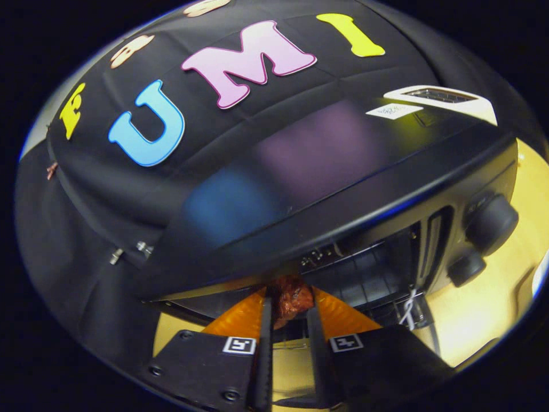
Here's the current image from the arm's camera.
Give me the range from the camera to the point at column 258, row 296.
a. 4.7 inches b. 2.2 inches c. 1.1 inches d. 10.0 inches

a.

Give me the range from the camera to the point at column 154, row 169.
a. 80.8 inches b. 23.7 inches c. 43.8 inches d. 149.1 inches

b.

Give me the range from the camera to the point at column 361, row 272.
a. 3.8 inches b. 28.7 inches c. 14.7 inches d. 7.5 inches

d.

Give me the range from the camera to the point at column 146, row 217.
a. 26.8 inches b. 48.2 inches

a.

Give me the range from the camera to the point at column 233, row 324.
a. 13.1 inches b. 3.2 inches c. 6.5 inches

b.

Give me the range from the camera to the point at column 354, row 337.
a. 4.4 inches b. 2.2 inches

b.

